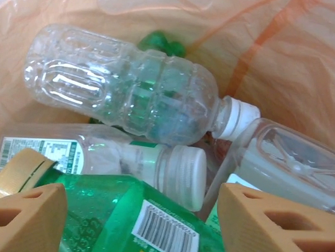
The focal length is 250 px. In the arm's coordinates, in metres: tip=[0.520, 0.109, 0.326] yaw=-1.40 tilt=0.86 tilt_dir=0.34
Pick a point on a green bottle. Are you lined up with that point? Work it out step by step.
Green bottle: at (130, 223)
Going straight down, the gripper lands at: (153, 196)
Error right in the image ~ -0.009 m
Error up in the image ~ -0.012 m
Image right, in the arm's axes = (cos(yaw), sin(yaw)) = (cos(-1.40), sin(-1.40)) = (0.170, -0.985)
Image up, in the arm's axes = (-sin(yaw), cos(yaw)) = (0.985, 0.170)
Move = error right * image right + error up * image up = -0.009 * (0.170, -0.985) + (-0.012) * (0.985, 0.170) = (-0.013, 0.007) m
Goal = tip + move = (0.520, 0.109) + (-0.013, 0.007) = (0.507, 0.116) m
Length of the move = sqrt((-0.013)**2 + 0.007**2) = 0.015 m
Lined up (within 0.02 m)? 0.015 < 0.02, so yes
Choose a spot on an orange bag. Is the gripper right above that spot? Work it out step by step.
Orange bag: at (267, 27)
Going straight down, the gripper lands at: (153, 196)
Error right in the image ~ 0.074 m
Error up in the image ~ 0.105 m
Image right, in the arm's axes = (cos(yaw), sin(yaw)) = (cos(-1.40), sin(-1.40)) = (0.170, -0.985)
Image up, in the arm's axes = (-sin(yaw), cos(yaw)) = (0.985, 0.170)
Move = error right * image right + error up * image up = 0.074 * (0.170, -0.985) + 0.105 * (0.985, 0.170) = (0.116, -0.055) m
Goal = tip + move = (0.520, 0.109) + (0.116, -0.055) = (0.636, 0.054) m
Length of the move = sqrt(0.116**2 + (-0.055)**2) = 0.128 m
Lined up (within 0.02 m)? 0.128 >= 0.02, so no
